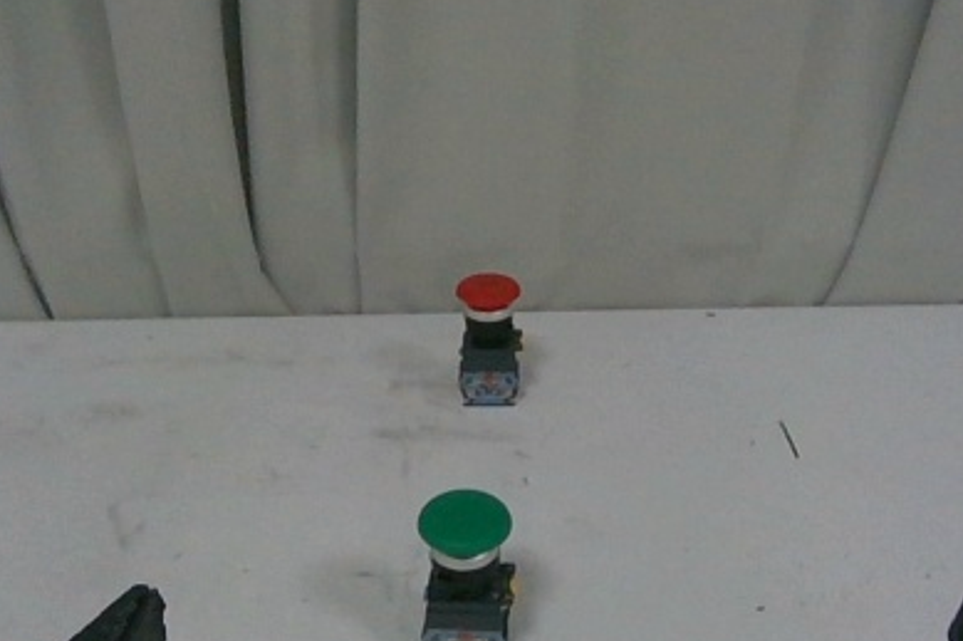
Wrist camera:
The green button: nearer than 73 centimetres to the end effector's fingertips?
Yes.
